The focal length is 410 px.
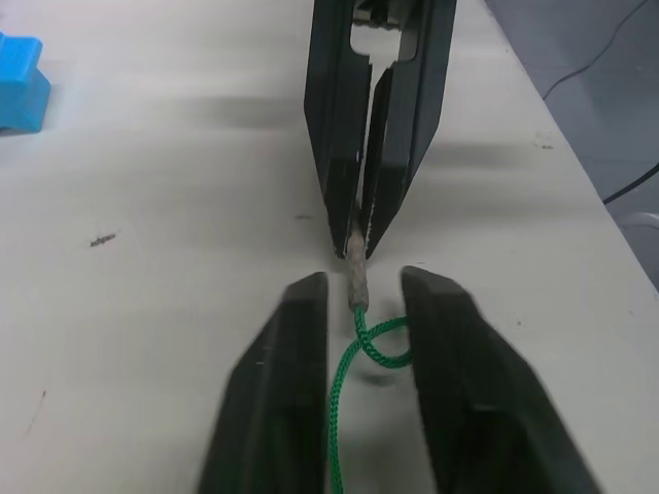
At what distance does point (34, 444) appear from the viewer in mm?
93

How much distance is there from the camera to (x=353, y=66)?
97 mm

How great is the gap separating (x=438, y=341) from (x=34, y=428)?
0.10 metres

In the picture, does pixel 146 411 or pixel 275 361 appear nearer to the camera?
pixel 275 361

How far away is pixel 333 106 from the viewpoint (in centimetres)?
9.8

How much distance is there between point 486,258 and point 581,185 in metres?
0.06

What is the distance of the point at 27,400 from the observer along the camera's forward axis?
0.10m

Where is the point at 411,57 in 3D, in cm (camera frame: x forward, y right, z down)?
(10.1, 2.0, -4.7)

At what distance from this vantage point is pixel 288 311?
0.08 meters

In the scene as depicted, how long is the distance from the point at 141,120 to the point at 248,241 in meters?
0.08

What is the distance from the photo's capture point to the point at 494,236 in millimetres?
127

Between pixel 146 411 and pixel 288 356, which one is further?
pixel 146 411

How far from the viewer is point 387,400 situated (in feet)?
0.30

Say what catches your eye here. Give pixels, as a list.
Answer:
- green cord [342,371]

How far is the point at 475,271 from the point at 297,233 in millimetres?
54

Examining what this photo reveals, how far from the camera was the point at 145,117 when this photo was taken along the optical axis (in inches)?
6.24

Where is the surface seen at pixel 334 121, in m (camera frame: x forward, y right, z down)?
(0.098, 0.001, -0.030)

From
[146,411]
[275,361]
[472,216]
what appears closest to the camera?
[275,361]
